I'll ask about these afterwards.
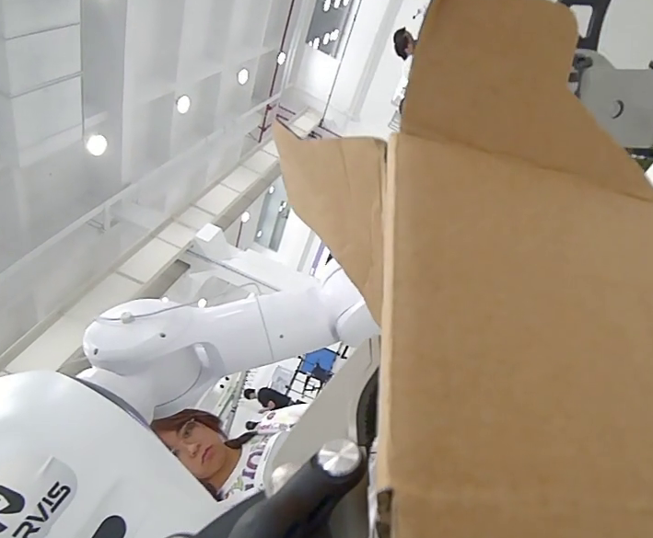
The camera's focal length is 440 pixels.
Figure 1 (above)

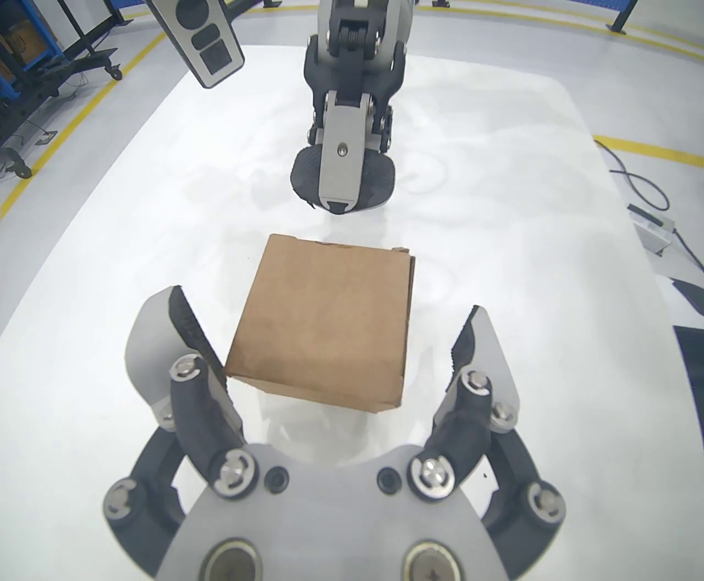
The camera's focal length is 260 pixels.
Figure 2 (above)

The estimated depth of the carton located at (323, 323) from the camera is 0.13 metres.
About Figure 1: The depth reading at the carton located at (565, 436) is 0.05 metres.
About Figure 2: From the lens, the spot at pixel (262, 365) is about 0.12 metres away.
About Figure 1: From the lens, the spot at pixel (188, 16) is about 5.25 metres away.
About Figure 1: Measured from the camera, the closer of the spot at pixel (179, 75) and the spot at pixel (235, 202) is the spot at pixel (179, 75).
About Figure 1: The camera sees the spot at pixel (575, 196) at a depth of 0.09 metres.
